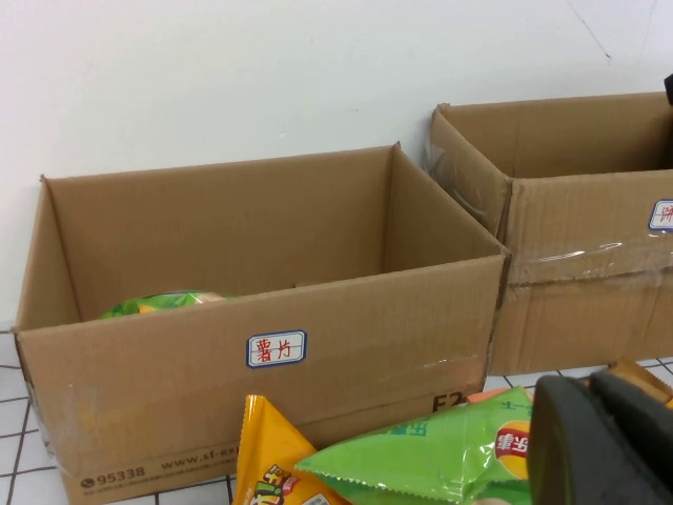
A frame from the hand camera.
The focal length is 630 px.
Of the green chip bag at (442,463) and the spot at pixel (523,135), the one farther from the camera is the spot at pixel (523,135).
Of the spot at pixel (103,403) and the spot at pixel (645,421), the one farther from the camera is the spot at pixel (103,403).
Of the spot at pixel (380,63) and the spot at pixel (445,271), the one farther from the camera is the spot at pixel (380,63).
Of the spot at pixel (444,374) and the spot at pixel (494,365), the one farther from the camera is the spot at pixel (494,365).
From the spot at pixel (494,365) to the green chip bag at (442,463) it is 9.6 in.
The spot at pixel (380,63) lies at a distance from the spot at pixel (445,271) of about 9.4 in.
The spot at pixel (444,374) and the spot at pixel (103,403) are 9.3 in apart.
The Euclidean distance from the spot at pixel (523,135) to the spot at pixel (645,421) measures 22.3 in.
